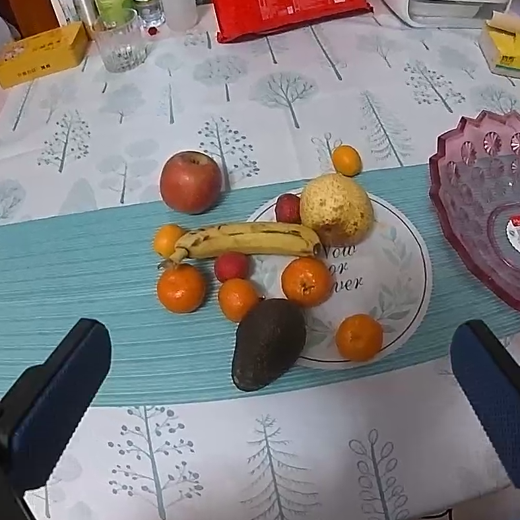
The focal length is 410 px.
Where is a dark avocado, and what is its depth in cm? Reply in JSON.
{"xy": [269, 344], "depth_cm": 29.8}
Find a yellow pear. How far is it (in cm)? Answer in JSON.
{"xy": [336, 208], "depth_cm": 35.8}
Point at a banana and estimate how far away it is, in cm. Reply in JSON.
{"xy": [253, 238], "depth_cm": 38.1}
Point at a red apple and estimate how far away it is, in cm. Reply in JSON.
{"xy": [191, 182], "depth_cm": 40.3}
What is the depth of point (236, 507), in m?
0.263
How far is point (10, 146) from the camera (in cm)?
52.9
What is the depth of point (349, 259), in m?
0.399
